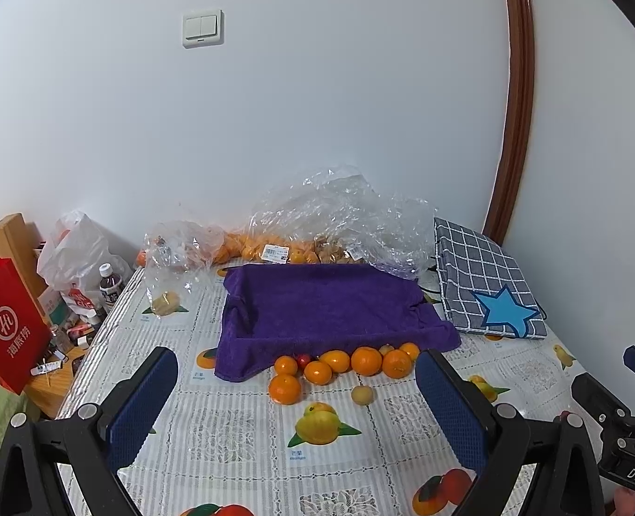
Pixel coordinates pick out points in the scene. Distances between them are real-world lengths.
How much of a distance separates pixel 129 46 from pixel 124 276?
0.563m

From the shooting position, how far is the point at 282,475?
0.786 ft

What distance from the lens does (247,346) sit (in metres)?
0.364

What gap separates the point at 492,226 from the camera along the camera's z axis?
75.5 centimetres

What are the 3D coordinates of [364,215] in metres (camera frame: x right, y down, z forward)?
(0.104, -0.093, 0.626)

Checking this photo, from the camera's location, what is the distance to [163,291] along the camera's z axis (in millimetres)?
469

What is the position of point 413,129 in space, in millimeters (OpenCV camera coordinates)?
(237, -314, 624)

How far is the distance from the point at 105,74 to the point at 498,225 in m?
1.136

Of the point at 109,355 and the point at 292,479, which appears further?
the point at 109,355

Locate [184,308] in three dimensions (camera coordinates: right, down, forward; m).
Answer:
(-0.236, 0.089, 0.469)

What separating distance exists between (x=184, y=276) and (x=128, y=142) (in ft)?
1.216

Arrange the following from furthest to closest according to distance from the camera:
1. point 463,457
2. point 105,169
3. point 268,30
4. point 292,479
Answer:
1. point 105,169
2. point 268,30
3. point 292,479
4. point 463,457

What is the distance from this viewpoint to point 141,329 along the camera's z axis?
408 millimetres

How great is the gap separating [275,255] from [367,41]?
21.13 inches

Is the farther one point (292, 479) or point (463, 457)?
point (292, 479)

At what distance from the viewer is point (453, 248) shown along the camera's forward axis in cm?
61.5

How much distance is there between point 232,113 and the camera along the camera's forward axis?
55.4cm

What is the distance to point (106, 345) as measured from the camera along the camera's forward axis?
36.1cm

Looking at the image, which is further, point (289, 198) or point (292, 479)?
point (289, 198)

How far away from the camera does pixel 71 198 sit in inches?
22.34

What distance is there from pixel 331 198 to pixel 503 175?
519mm

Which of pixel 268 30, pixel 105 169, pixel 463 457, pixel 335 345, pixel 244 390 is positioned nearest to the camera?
pixel 463 457

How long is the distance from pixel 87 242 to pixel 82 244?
0.014 metres
